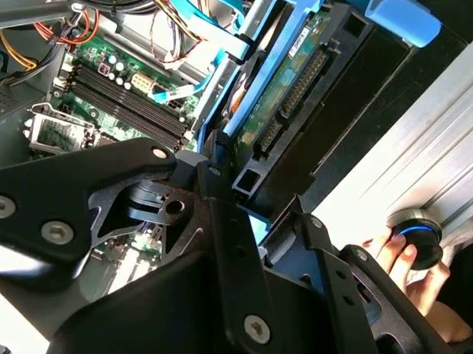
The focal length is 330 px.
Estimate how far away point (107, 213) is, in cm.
9.6
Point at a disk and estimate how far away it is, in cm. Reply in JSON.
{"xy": [291, 91], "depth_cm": 11.6}
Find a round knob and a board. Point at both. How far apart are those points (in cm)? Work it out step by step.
Round knob: pixel (417, 234), depth ≈ 40.2 cm
Board: pixel (115, 83), depth ≈ 35.2 cm
Offset across the image ≈ 38.8 cm
Depth offset = 40.2 − 35.2 = 5.0 cm
Total distance = √(offset across the image² + depth offset²) = √(38.8² + 5.0²) = 39.1 cm
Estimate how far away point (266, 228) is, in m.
0.134
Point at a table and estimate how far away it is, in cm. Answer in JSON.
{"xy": [426, 141], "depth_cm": 37.7}
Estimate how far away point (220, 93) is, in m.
0.214
